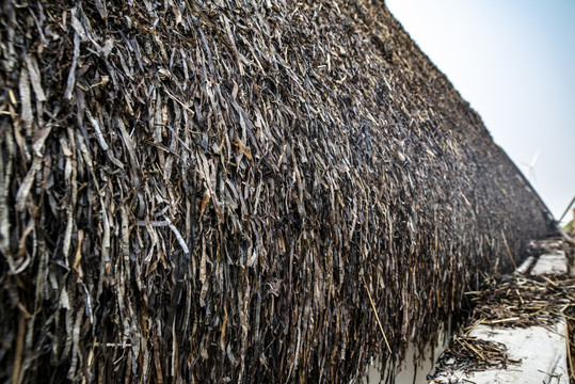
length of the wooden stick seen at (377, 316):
0.20 m.
